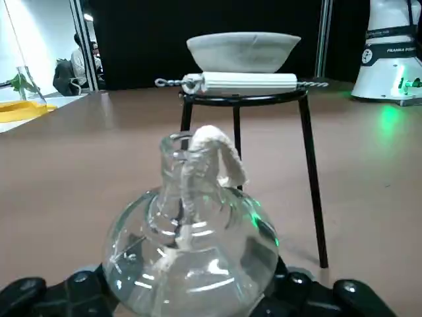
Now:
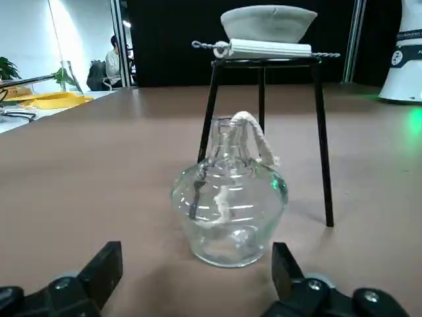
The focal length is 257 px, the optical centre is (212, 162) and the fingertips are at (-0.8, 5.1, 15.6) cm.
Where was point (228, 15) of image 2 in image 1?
[196, 41]
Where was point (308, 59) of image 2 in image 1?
[293, 93]
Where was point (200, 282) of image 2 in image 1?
out of view
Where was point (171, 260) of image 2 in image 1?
out of view
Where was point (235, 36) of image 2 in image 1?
[208, 68]
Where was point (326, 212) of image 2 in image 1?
[320, 253]
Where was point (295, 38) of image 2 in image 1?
[277, 67]
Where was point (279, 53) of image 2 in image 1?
[260, 87]
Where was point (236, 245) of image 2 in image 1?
out of view
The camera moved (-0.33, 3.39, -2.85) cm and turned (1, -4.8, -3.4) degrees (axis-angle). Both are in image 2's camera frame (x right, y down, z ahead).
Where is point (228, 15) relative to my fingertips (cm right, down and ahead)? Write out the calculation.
Match in image 1: (196, 41)
Lens distortion: small
Without the rotation = (196, 41) rotated by (-1, 4.8, 3.4) degrees = (225, 46)
Disparity in y = 46 - 15 = 31 px
Pixels from centre = 46 - 162 = -116 px
Depth = (focal length * move down - pixels from centre * move ahead) / disparity = (257 * 3.39 - (-116) * (-2.85)) / 31 = (871.23 - 330.6) / 31 = 540.63 / 31 = 17.4 cm
Right of the camera = (x - centre x) * depth / focal length = (228 - 212) * 17.4 / 257 = 1.1 cm
Down from the camera = (y - centre y) * depth / focal length = (15 - 162) * 17.4 / 257 = -10.0 cm
From the fingertips = (right, down, depth) - fingertips = (1.1, -10.0, 17.4) - (-0.8, 5.1, 15.6) = (1.9, -15.1, 1.8) cm
If I closed now, would that point be between the fingertips? no
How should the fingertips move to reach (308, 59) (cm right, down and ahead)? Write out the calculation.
Match in image 1: (293, 93)
Lens distortion: small
Without the rotation = (293, 93) rotated by (-1, 4.8, 3.4) degrees = (321, 101)
Disparity in y = 101 - 59 = 42 px
Pixels from centre = 101 - 162 = -61 px
Depth = (focal length * move down - pixels from centre * move ahead) / disparity = (257 * 3.39 - (-61) * (-2.85)) / 42 = (871.23 - 173.85) / 42 = 697.38 / 42 = 16.6 cm
Right of the camera = (x - centre x) * depth / focal length = (308 - 212) * 16.6 / 257 = 6.2 cm
Down from the camera = (y - centre y) * depth / focal length = (59 - 162) * 16.6 / 257 = -6.7 cm
From the fingertips = (right, down, depth) - fingertips = (6.2, -6.7, 16.6) - (-0.8, 5.1, 15.6) = (7.0, -11.8, 1.0) cm
If I closed now, would that point be between the fingertips? no
